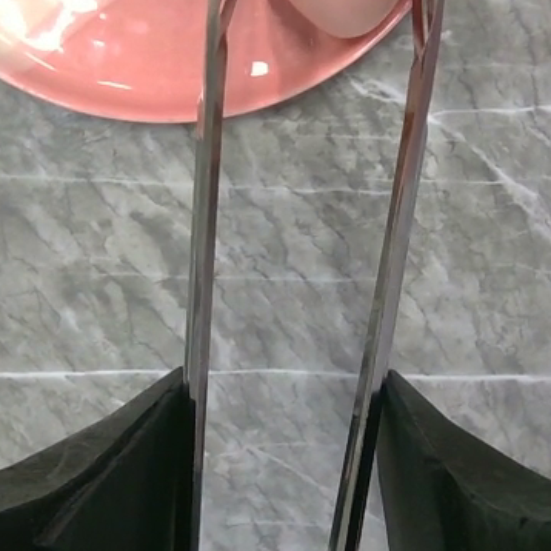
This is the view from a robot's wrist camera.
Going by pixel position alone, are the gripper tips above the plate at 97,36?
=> no
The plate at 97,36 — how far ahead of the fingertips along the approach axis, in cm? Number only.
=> 11.0
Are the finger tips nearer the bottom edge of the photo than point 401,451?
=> no
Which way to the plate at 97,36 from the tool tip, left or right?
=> left
